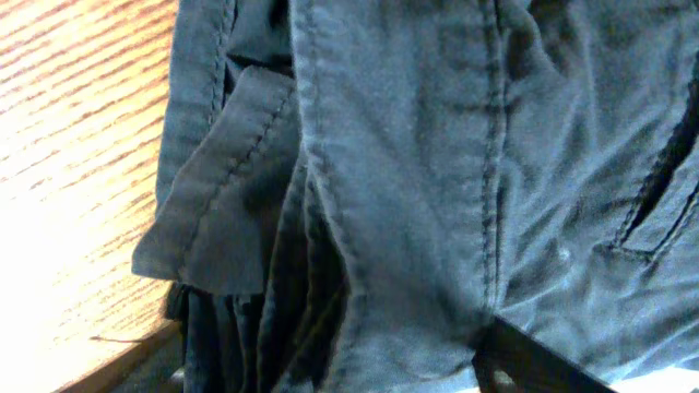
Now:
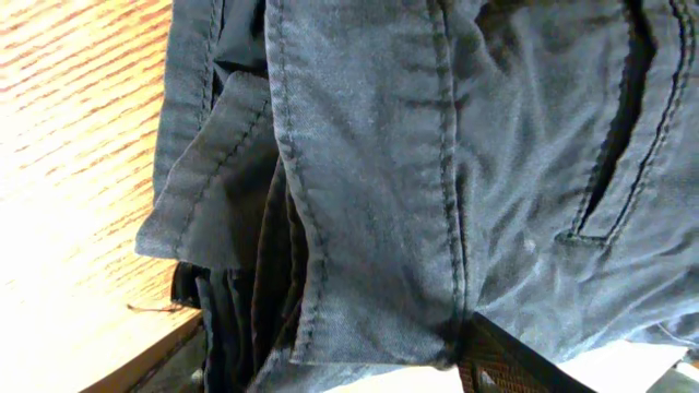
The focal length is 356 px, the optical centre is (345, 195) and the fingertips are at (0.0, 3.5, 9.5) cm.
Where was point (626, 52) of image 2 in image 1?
[697, 47]
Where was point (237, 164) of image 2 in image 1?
[249, 172]
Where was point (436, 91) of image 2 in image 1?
[485, 93]
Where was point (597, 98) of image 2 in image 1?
[662, 101]
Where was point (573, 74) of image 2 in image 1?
[636, 74]
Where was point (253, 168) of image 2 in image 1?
[268, 176]
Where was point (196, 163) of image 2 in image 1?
[202, 170]
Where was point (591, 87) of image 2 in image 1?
[655, 88]
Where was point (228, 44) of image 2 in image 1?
[243, 35]
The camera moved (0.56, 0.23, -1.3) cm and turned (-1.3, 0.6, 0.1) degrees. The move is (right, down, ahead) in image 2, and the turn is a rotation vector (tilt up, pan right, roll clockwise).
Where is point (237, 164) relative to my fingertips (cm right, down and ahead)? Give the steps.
Same point in image 1: (249, 172)
Lens distortion: small
With the camera's turn undone = (249, 172) rotated by (1.3, -0.6, -0.1) degrees = (245, 164)
Shift in x = 245 − 237 = 8 px, too small to triangulate
Estimated depth ≈ 8.8 cm
Right of the camera = (x − centre x) × depth / focal length = (237 − 345) × 8.8 / 356 = -2.7 cm
Down from the camera = (y − centre y) × depth / focal length = (164 − 195) × 8.8 / 356 = -0.8 cm
From the fingertips = (right, down, depth) − fingertips = (-2.7, -0.8, 8.8) − (0.0, 3.5, 9.5) = (-2.7, -4.3, -0.7) cm
Would closing now pinch that exact spot? no
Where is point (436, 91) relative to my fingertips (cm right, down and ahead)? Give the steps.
Same point in image 1: (485, 93)
Lens distortion: small
With the camera's turn undone = (485, 93) rotated by (1.3, -0.6, -0.1) degrees = (481, 84)
Shift in x = 481 − 436 = 45 px
Pixels from centre = 481 − 345 = 136 px
Depth = (focal length × move right − pixels from centre × move ahead) / shift = (356 × 0.56 − 136 × (-1.3)) / 45 = (199.36 − (-176.8)) / 45 = 376.16 / 45 = 8.4 cm
Right of the camera = (x − centre x) × depth / focal length = (436 − 345) × 8.4 / 356 = 2.1 cm
Down from the camera = (y − centre y) × depth / focal length = (91 − 195) × 8.4 / 356 = -2.5 cm
From the fingertips = (right, down, depth) − fingertips = (2.1, -2.5, 8.4) − (0.0, 3.5, 9.5) = (2.1, -6.0, -1.1) cm
Would closing now pinch that exact spot? no
